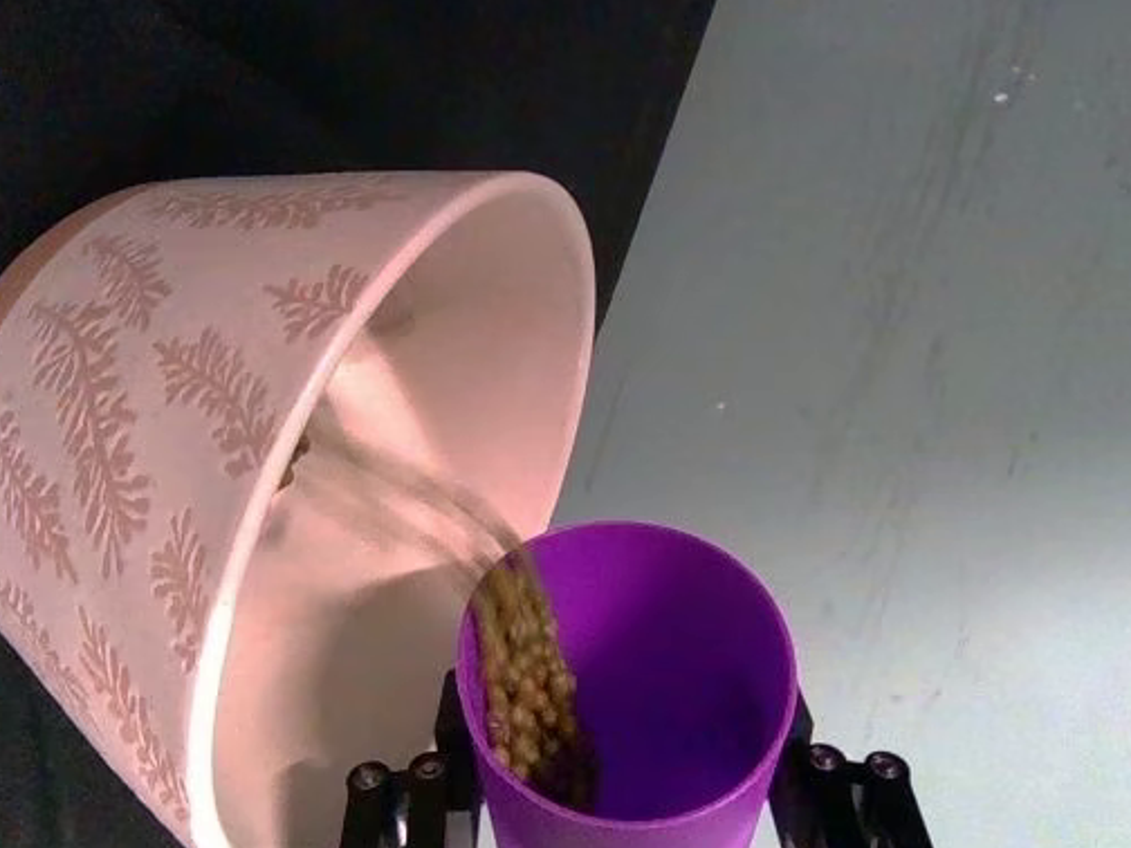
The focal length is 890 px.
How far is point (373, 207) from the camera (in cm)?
13.4
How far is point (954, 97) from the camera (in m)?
0.751
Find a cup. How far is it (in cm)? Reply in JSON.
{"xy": [676, 647], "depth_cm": 16.3}
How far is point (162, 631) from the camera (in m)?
0.113
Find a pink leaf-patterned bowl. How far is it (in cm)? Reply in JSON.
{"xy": [247, 416], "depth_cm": 11.3}
